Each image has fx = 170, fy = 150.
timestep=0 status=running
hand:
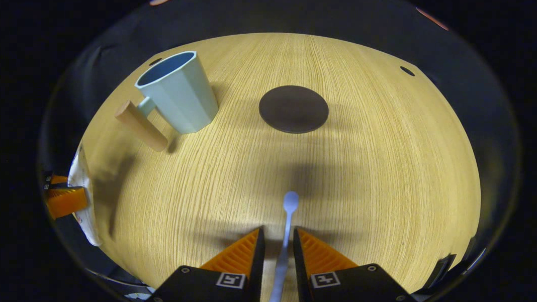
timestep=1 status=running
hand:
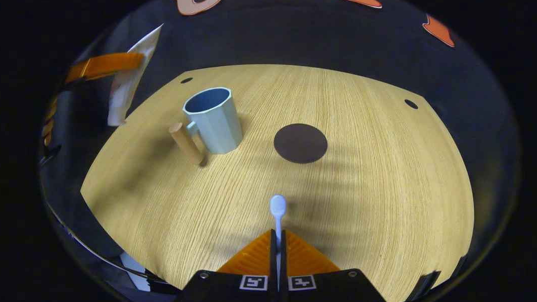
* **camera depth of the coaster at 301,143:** 10.1 inches.
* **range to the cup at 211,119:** 7.7 inches.
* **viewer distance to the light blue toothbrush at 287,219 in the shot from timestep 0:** 5.2 inches.
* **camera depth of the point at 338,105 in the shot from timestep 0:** 7.6 inches.
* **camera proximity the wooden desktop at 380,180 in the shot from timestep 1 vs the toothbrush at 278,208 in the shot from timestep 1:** The toothbrush.
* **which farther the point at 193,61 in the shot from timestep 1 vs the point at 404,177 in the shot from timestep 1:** The point at 193,61 in the shot from timestep 1.
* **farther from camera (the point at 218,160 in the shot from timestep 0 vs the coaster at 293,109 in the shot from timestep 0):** The coaster at 293,109 in the shot from timestep 0.
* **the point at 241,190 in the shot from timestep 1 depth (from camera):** 8.3 inches.
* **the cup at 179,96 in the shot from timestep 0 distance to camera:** 5.1 inches.
